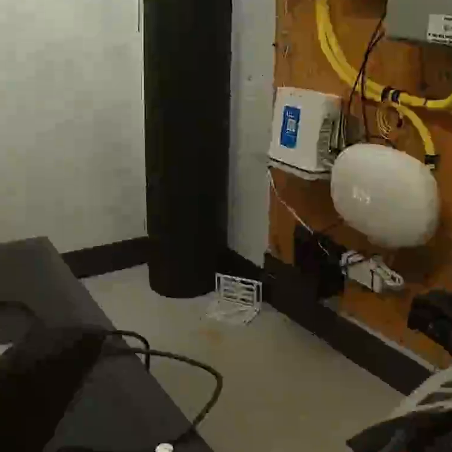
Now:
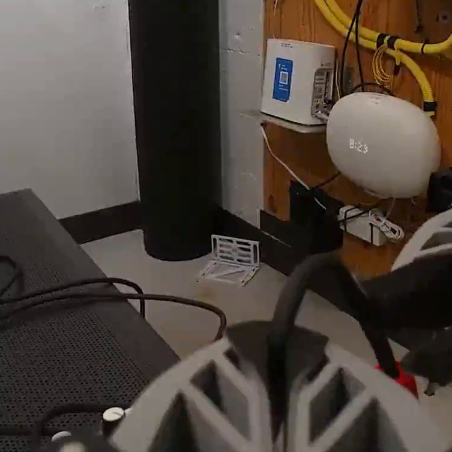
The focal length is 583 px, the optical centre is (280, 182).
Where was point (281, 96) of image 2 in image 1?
[288, 142]
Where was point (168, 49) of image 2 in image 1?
[181, 92]
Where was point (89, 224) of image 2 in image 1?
[97, 257]
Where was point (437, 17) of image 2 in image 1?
[441, 74]
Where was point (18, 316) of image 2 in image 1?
[34, 365]
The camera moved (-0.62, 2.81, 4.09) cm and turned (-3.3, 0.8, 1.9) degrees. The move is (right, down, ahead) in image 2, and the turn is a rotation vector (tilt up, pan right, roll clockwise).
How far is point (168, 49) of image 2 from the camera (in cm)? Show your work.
Same point in image 1: (181, 92)
Lens distortion: small
Corrected for the turn = (181, 92) rotated by (3.3, -0.8, -1.9) degrees = (168, 61)
Parallax in y = 61 - 49 = 12 px
Pixels from centre = 61 - 182 = -121 px
Depth = (focal length · move down - pixels from centre · move ahead) / parallax = (583 · 2.81 - (-121) · 4.09) / 12 = (1638.23 - (-494.89)) / 12 = 2133.12 / 12 = 177.8 cm
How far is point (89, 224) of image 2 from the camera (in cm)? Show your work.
Same point in image 1: (97, 257)
Lens distortion: small
Corrected for the turn = (97, 257) rotated by (3.3, -0.8, -1.9) degrees = (91, 229)
Parallax in y = 229 - 224 = 5 px, too small to triangulate
Depth by eye ≈ 201.3 cm
